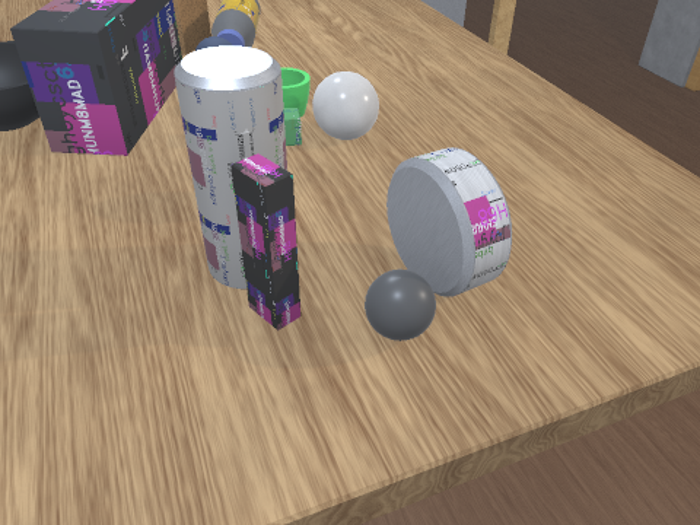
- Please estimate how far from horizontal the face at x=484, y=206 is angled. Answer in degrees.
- 45°.
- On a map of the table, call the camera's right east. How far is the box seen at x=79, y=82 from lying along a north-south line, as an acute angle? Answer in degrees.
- 3°.
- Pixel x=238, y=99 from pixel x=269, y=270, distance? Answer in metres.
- 0.088 m.
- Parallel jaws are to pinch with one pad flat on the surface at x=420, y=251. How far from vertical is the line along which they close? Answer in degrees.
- 90°.
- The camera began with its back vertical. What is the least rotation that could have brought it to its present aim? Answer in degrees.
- 39°.
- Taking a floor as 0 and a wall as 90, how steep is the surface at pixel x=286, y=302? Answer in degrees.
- 90°.
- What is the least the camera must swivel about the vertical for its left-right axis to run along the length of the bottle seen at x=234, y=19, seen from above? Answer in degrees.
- 87°.
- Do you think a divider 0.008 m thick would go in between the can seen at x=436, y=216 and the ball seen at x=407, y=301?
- Yes.
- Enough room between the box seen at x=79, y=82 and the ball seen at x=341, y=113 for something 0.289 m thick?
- No.
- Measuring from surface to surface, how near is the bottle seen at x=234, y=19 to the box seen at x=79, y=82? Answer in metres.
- 0.034 m.
